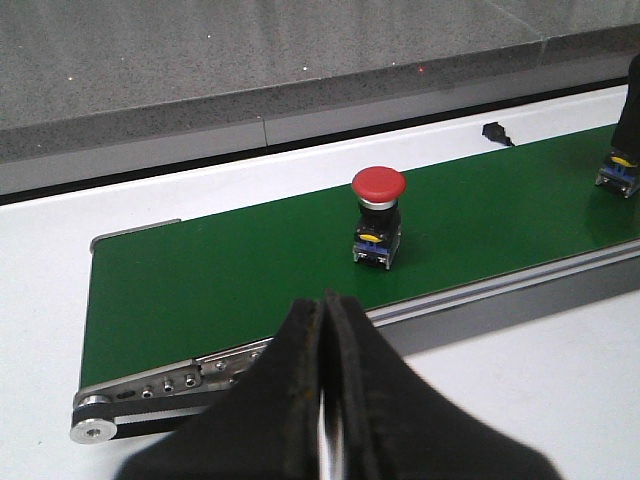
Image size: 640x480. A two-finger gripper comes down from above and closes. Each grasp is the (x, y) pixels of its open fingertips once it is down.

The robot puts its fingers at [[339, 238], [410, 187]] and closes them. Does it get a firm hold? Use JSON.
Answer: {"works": true}

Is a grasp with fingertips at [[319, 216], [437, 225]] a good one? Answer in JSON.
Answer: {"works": true}

